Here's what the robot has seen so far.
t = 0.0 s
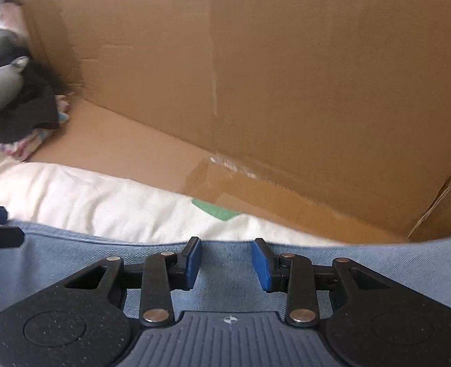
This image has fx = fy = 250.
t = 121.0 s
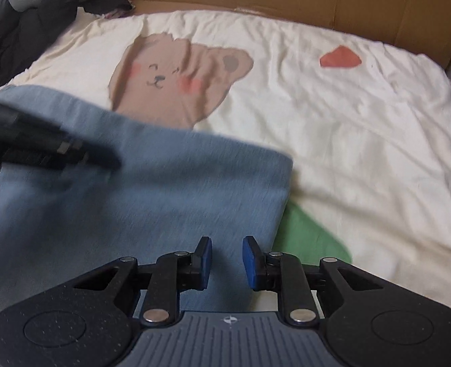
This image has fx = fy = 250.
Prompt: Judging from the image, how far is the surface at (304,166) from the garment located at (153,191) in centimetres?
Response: 12.3 cm.

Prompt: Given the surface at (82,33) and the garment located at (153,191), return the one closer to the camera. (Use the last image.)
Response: The garment located at (153,191).

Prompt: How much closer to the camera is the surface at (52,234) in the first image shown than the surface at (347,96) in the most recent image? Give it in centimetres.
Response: 9.4 cm.

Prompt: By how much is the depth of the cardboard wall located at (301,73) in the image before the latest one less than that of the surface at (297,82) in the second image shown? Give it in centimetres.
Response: 9.2 cm.

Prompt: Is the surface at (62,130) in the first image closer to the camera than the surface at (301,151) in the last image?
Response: No.

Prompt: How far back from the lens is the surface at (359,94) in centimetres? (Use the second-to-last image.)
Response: 14.9 cm.

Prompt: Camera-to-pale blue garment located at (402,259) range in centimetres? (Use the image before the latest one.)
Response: 12.0 cm.

